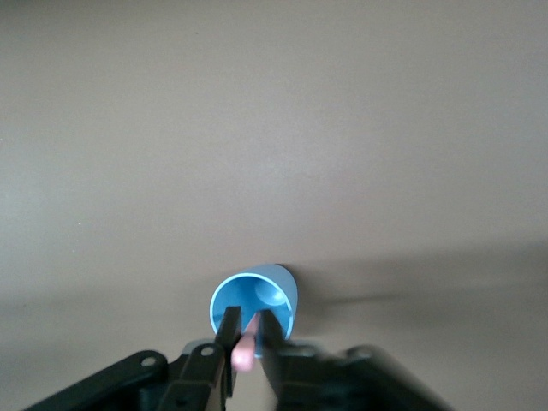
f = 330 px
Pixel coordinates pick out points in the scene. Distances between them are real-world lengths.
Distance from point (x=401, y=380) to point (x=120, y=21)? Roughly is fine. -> 497 mm.
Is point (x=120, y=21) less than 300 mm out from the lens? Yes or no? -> No.
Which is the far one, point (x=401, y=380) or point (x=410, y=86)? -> Point (x=410, y=86).
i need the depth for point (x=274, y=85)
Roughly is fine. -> 388 mm.
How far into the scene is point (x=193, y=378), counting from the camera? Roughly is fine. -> 96 mm.
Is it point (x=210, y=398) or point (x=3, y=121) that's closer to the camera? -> Point (x=210, y=398).
